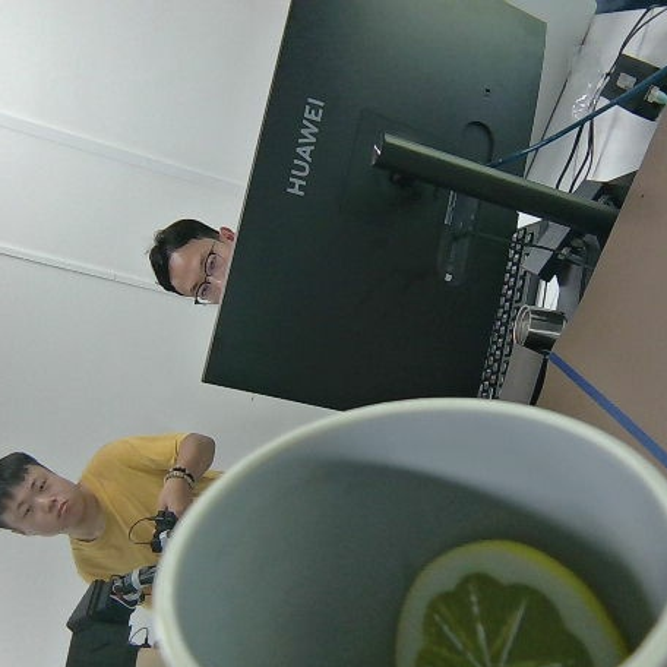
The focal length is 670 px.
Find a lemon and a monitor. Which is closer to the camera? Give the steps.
Lemon: pixel (511, 629), depth ~ 13.6 cm
Monitor: pixel (372, 220), depth ~ 75.7 cm
Depths: 13.6 < 75.7
Answer: lemon
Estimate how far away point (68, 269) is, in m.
2.355
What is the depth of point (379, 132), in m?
0.759
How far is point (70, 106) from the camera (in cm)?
221.8
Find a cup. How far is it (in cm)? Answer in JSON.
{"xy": [285, 585], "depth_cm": 14.4}
